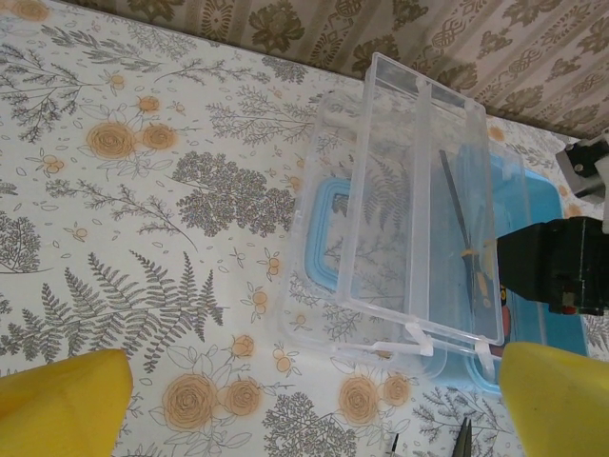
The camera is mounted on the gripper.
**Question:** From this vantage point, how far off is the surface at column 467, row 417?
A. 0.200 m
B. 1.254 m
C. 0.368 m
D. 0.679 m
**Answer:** C

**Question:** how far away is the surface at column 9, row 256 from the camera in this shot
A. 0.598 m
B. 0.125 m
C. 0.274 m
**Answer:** C

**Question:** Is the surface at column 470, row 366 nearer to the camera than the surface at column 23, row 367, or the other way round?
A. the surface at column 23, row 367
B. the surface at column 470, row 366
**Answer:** A

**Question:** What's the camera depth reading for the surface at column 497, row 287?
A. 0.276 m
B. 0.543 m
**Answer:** A

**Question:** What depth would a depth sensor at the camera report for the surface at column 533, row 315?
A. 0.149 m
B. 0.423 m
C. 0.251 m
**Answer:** B

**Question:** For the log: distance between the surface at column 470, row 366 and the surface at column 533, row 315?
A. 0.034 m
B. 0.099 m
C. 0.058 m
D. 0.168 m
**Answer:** D

